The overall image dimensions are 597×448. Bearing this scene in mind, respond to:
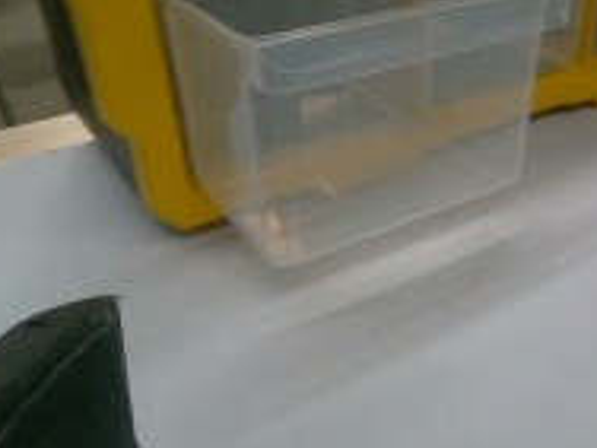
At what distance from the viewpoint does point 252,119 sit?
21.2 cm

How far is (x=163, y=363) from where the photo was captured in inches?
9.45

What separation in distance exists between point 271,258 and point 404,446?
0.260ft

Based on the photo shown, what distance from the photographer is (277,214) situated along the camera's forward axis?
9.16 inches

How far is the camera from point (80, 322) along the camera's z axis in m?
0.085

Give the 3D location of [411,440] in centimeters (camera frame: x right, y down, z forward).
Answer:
(3.4, 6.6, 20.3)

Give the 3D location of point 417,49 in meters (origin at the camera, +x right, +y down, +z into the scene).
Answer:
(0.036, -0.053, 0.210)

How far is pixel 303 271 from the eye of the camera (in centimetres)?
27.8

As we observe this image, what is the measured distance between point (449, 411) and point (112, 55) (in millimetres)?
167

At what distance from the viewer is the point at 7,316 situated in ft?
0.883

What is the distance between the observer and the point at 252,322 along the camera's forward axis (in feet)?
0.836

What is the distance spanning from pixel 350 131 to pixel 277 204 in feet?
0.111

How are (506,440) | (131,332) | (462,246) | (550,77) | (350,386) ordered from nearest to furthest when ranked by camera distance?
(506,440), (350,386), (131,332), (462,246), (550,77)

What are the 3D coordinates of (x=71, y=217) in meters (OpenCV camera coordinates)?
(-0.102, -0.002, 0.327)

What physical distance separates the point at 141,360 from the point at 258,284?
55 millimetres

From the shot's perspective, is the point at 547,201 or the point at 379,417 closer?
the point at 379,417

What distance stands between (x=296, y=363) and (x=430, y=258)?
0.259ft

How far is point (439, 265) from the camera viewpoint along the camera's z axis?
0.906 ft

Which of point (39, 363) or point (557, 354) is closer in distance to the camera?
point (39, 363)

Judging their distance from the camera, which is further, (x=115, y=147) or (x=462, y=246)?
(x=115, y=147)

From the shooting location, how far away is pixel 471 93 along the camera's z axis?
0.244m

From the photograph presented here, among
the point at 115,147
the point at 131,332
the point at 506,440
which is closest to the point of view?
the point at 506,440

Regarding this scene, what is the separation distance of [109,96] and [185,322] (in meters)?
0.086
